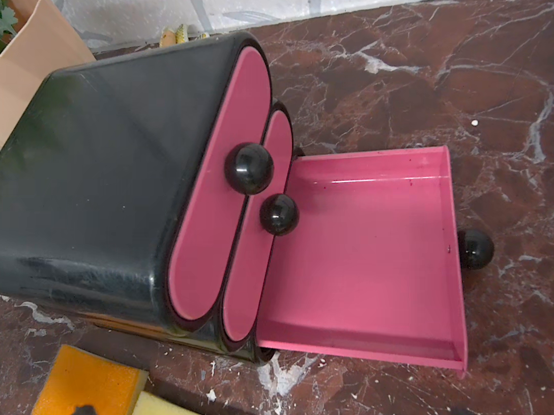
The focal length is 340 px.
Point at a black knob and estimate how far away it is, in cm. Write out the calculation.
Pixel: (250, 167)
Edge pixels: (231, 186), (267, 150)
Size in pixels = √((267 - 231)² + (186 - 150)²) = 51 px
True size ≈ 2.9 cm
Depth = focal length × true size / size in pixels = 340 × 2.9 / 51 = 19.3 cm
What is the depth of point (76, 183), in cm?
21.6
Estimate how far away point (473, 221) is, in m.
0.302
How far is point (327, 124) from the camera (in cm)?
40.7
